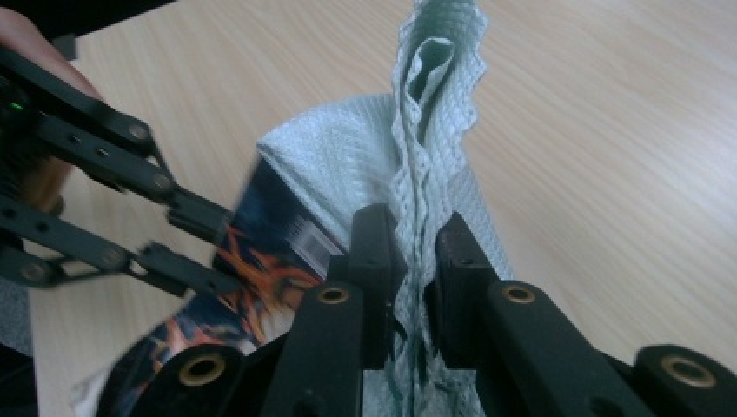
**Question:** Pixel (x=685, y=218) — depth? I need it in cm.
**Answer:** 21.5 cm.

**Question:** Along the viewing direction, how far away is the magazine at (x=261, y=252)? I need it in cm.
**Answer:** 13.9 cm.

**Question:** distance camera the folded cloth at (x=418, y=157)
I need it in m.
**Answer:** 0.095 m.

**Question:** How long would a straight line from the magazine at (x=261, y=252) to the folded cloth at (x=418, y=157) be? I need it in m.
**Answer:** 0.074 m.

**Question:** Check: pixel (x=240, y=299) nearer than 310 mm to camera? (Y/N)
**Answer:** Y.

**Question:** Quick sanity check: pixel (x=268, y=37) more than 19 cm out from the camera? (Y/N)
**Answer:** Y.

